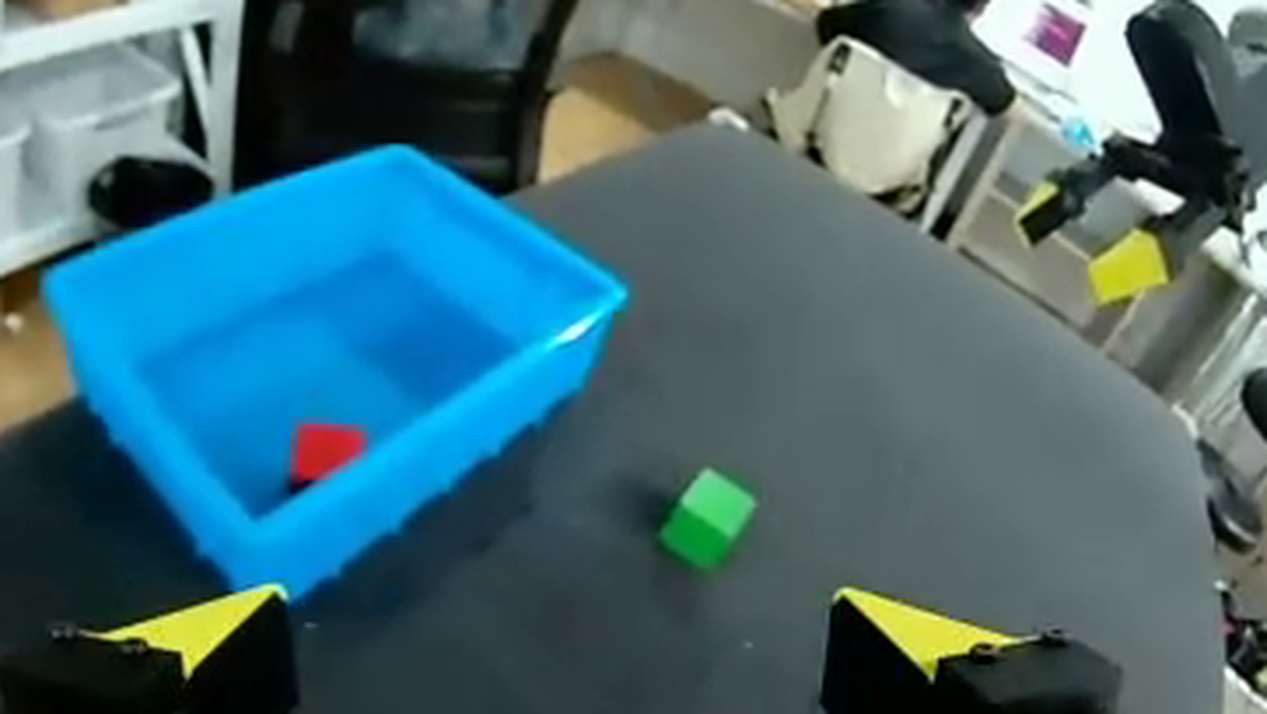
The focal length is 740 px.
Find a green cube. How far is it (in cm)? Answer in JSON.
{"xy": [705, 530], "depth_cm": 32.4}
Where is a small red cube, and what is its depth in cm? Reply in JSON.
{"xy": [323, 435], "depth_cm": 29.4}
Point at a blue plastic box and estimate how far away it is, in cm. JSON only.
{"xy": [376, 295], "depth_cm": 41.8}
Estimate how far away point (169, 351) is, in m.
0.337
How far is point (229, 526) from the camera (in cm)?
20.8
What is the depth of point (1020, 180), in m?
2.543
